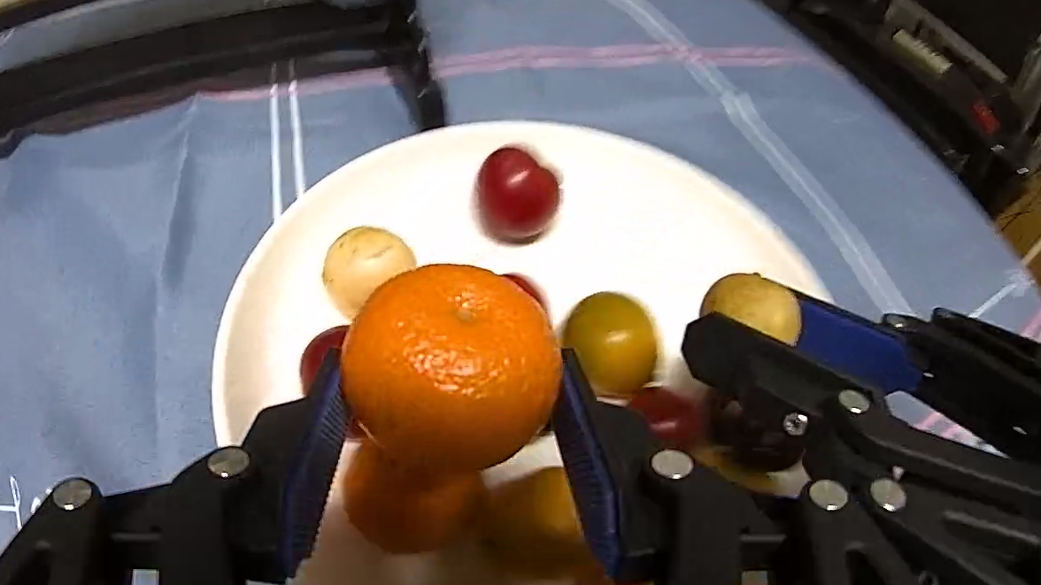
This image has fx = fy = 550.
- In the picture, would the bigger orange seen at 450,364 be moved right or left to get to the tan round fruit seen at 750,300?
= right
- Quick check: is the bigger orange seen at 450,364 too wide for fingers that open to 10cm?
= no
